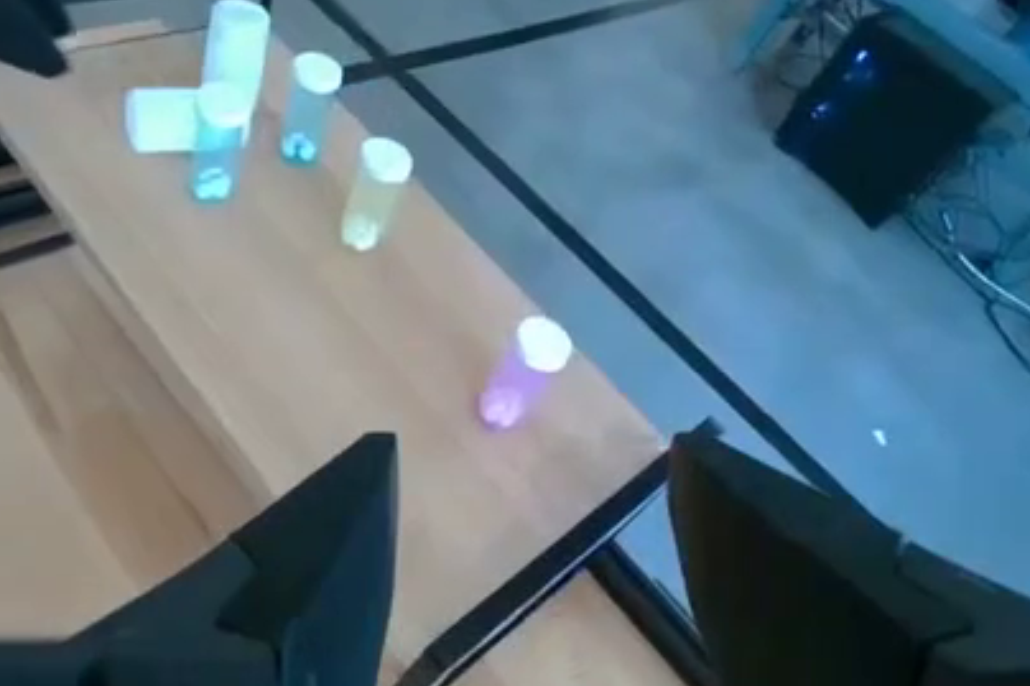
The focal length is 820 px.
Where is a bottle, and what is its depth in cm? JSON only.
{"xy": [317, 72], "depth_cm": 44.2}
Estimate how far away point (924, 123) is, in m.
2.670
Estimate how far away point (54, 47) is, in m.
0.316
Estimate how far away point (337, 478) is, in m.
0.089
